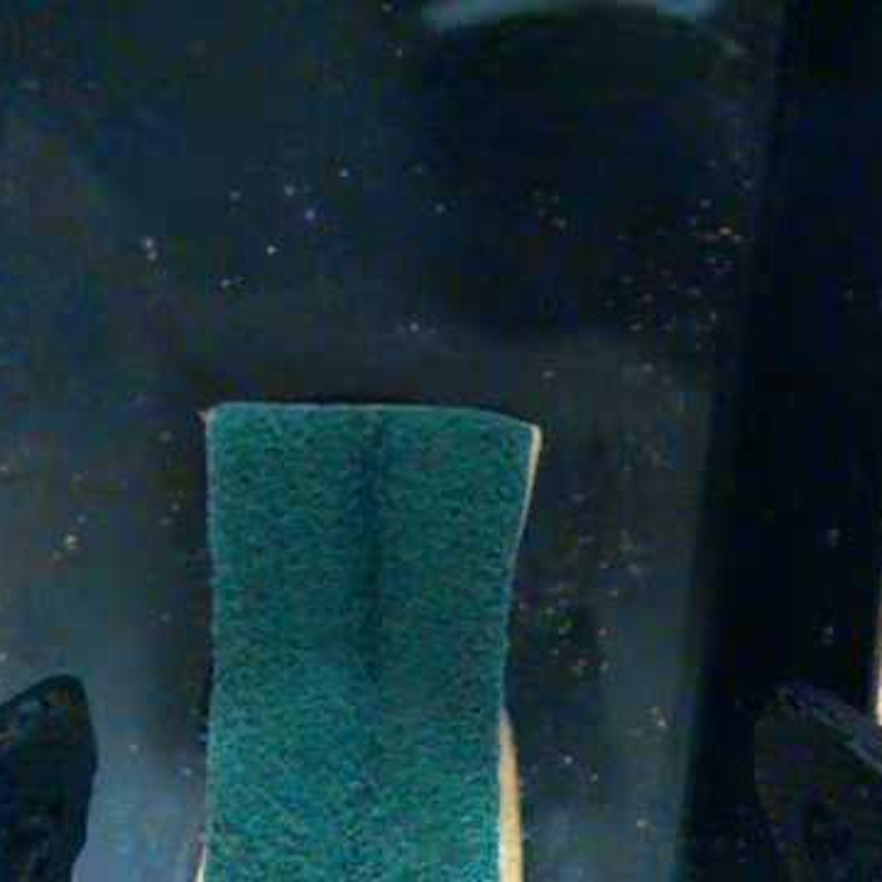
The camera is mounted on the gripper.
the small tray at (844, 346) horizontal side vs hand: right
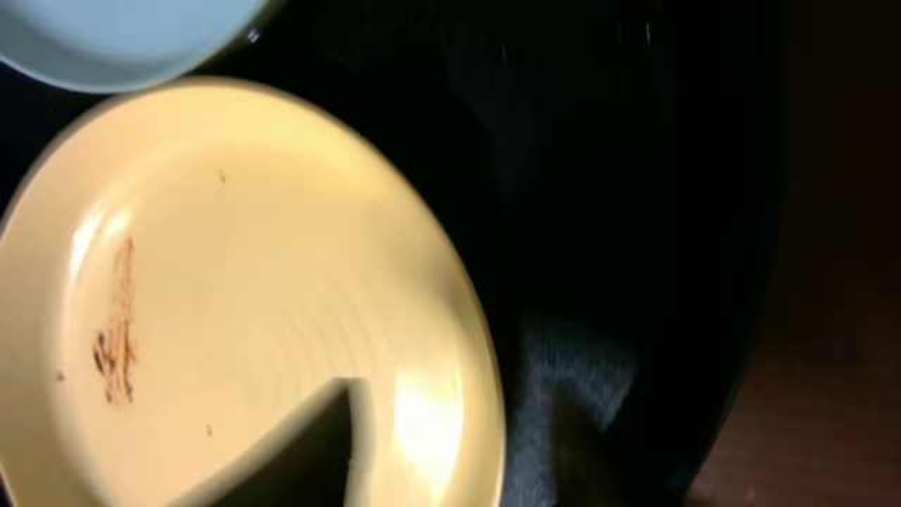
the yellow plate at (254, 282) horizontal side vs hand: left
